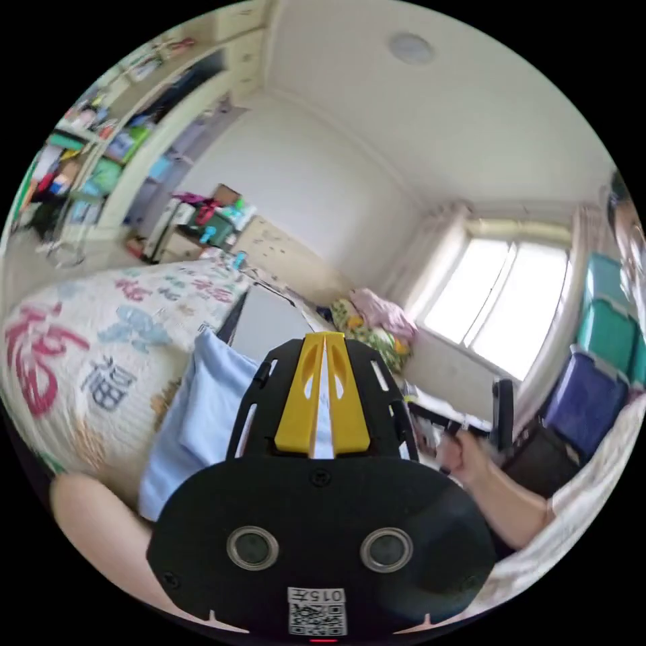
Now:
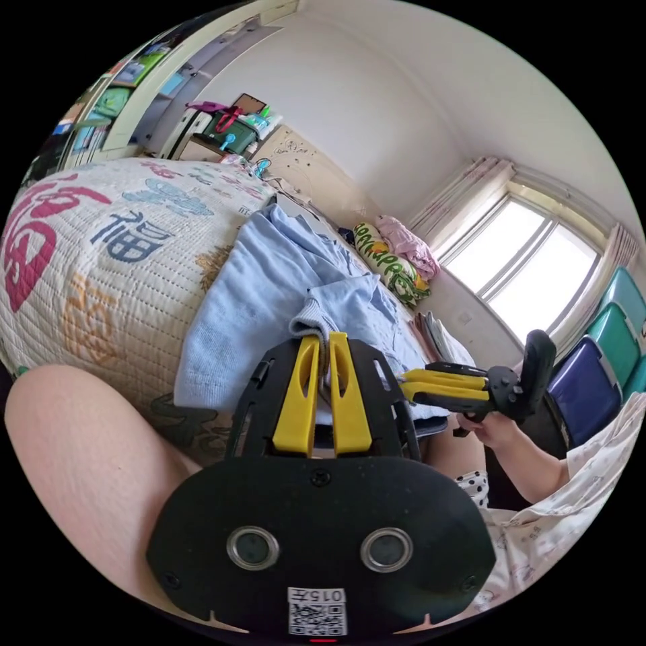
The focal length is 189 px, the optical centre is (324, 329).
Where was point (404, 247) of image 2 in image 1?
[378, 318]
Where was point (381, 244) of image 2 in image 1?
[356, 318]
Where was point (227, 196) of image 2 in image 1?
[190, 314]
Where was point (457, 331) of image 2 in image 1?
[444, 387]
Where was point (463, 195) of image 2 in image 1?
[426, 251]
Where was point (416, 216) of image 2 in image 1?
[387, 282]
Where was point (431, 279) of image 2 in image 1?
[411, 341]
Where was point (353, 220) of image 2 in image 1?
[329, 297]
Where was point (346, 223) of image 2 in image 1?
[323, 301]
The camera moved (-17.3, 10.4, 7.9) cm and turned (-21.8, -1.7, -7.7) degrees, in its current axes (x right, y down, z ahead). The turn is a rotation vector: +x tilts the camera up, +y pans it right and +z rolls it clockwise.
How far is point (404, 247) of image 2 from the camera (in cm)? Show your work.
Same point in image 1: (378, 318)
Lens distortion: too large to triangulate
Depth by eye: about 230.1 cm
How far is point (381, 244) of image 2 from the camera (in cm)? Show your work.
Same point in image 1: (356, 318)
Lens distortion: too large to triangulate
Depth by eye: about 257.5 cm
